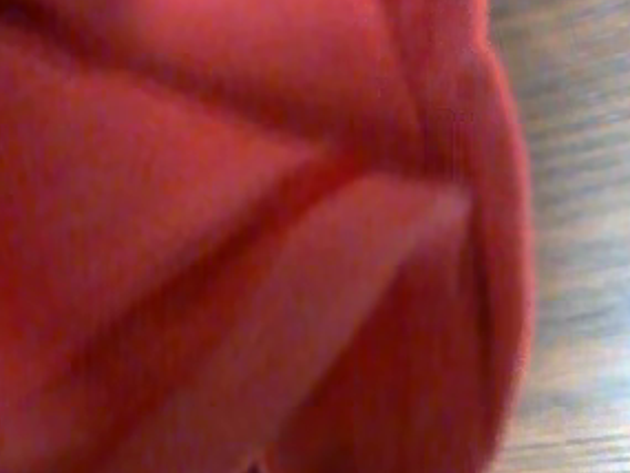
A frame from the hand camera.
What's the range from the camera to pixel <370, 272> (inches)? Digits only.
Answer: 3.4
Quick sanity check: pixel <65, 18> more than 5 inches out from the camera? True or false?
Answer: false
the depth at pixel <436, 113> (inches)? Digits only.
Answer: 3.1
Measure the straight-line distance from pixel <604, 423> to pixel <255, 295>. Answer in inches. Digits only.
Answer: 1.8
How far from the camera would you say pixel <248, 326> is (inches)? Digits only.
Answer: 3.5
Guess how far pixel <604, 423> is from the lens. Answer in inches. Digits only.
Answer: 3.4
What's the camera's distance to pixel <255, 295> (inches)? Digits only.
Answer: 3.5
